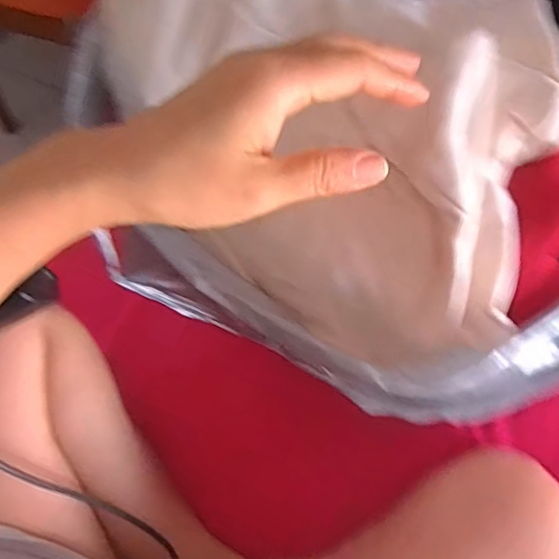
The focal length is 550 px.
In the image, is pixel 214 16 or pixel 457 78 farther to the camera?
pixel 214 16

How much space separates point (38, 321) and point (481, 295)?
1.223ft

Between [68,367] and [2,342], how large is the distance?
0.06 meters

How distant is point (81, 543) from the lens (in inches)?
19.22

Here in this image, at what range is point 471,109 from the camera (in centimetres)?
30.3

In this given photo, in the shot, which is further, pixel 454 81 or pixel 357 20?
pixel 357 20

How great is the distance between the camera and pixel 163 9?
0.37 meters

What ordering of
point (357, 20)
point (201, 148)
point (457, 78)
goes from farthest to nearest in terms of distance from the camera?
point (357, 20) > point (457, 78) > point (201, 148)

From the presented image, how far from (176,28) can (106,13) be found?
7.0 centimetres

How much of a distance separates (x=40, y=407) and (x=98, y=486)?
0.286 ft

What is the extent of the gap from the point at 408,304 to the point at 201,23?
22.9cm

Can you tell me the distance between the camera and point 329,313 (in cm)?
36.5

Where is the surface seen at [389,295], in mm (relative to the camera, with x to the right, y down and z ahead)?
(67, 9, 336)

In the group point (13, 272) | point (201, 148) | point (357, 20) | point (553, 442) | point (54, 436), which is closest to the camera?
point (201, 148)

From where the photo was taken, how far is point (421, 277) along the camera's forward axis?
321 millimetres

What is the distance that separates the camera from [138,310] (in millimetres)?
606

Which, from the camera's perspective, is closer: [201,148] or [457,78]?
[201,148]

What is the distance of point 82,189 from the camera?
0.21 m

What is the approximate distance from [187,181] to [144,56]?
0.22 metres

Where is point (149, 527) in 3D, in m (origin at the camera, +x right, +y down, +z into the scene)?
(-0.115, 0.217, 0.492)

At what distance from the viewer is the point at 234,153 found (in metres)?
0.21

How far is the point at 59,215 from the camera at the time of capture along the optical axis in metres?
0.22

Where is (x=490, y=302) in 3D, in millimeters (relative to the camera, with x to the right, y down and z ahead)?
(119, 12, 315)
